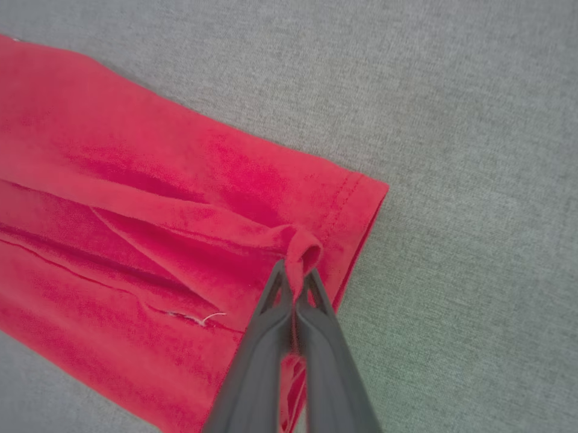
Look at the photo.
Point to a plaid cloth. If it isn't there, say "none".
none
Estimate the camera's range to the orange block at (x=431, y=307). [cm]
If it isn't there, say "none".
none
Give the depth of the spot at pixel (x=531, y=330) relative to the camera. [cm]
The depth of the spot at pixel (x=531, y=330) is 12.5 cm.
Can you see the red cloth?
yes
